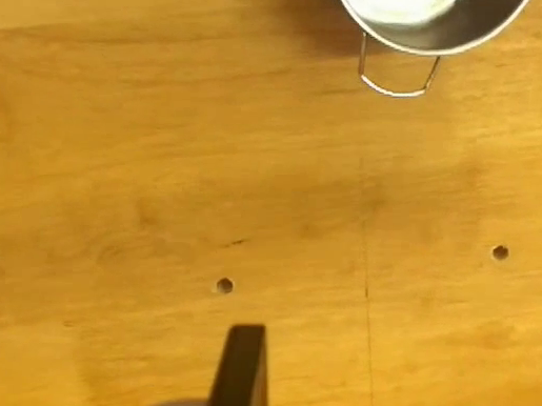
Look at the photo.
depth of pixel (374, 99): 40.5 cm
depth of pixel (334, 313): 44.6 cm
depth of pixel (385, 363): 46.0 cm
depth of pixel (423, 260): 43.9 cm
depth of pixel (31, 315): 42.9 cm
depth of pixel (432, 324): 45.4 cm
